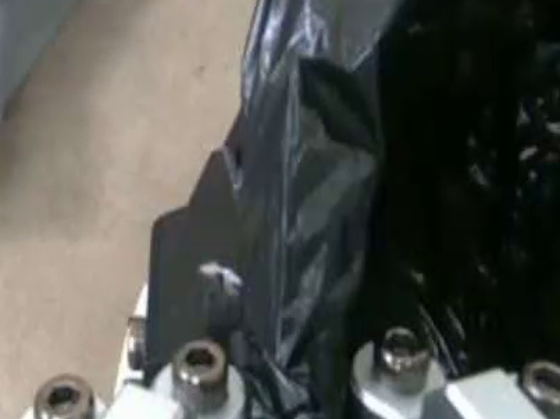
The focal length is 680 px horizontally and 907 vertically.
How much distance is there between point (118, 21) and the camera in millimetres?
659

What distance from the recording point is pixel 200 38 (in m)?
0.654

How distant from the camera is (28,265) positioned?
52.2 centimetres

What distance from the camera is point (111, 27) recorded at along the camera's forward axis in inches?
25.76

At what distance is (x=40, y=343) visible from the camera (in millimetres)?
492

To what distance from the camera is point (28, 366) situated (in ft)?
1.584

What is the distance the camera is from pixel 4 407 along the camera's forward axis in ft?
1.532

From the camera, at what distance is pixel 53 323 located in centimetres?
50.0

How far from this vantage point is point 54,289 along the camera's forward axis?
51.5 centimetres
